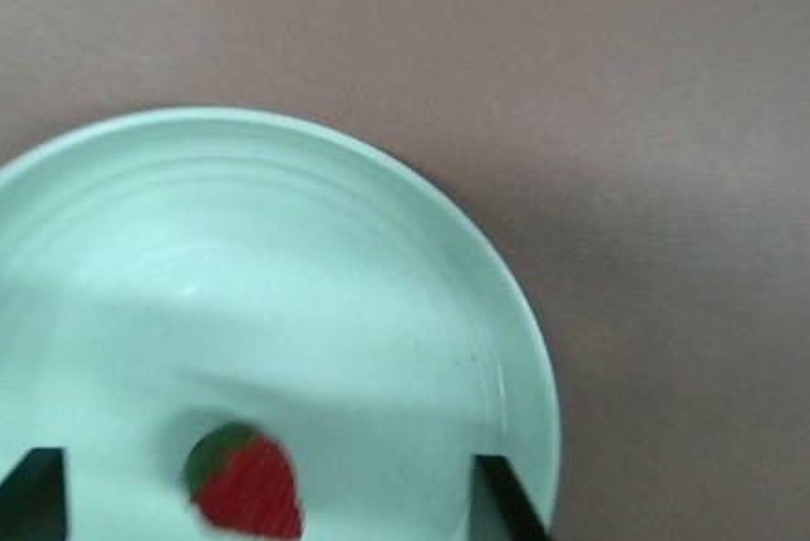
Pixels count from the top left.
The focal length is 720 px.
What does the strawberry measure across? Approx. 1.2 in
